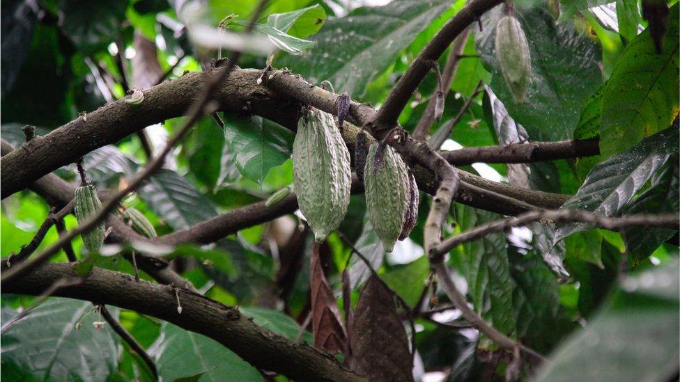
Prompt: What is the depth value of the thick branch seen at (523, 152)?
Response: Its depth is about 1.34 metres.

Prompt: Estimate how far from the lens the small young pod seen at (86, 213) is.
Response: Somewhere near 1.20 metres.

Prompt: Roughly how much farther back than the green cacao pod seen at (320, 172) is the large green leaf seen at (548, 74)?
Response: Looks like 0.30 metres.

